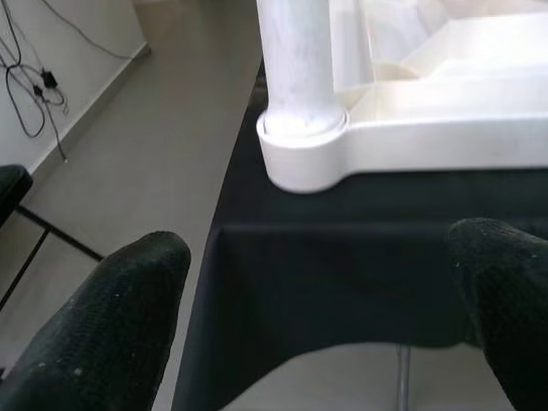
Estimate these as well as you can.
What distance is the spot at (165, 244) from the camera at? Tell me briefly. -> Roughly 3.7 inches from the viewpoint.
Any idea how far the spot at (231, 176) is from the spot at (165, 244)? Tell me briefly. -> About 6.9 inches, straight-line.
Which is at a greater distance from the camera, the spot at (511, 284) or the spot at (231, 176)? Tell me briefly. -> The spot at (231, 176), I'd say.
